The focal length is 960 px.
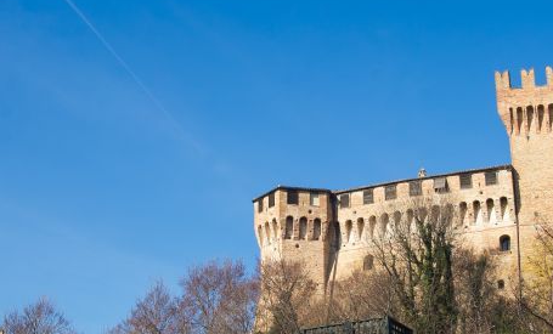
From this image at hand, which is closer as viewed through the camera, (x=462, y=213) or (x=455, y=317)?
(x=455, y=317)

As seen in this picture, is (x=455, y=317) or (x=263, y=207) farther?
(x=263, y=207)

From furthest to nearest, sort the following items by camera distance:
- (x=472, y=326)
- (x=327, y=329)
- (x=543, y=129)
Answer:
(x=543, y=129), (x=472, y=326), (x=327, y=329)

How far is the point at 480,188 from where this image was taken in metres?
53.2

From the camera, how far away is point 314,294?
5480 centimetres

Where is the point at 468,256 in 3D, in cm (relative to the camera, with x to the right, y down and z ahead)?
(1009, 472, 5018)

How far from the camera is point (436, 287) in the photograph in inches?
1510

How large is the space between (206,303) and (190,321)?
3649mm

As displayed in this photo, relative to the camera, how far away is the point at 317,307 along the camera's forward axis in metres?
51.1

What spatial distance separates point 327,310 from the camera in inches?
1930

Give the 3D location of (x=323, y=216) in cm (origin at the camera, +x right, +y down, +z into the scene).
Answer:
(284, 298, 5759)

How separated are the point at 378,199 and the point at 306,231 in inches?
184

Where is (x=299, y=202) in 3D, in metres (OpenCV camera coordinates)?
(1.39, 2.12, 57.77)

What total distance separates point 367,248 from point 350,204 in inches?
131

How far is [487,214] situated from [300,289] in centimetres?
1119

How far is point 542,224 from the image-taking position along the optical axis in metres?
50.6

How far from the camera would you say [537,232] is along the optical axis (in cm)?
5061

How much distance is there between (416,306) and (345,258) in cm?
2015

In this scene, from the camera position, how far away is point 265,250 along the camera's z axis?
58.2 m

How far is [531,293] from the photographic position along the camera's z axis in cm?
4497

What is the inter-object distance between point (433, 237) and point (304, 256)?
41.1 feet

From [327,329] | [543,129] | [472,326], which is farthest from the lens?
[543,129]
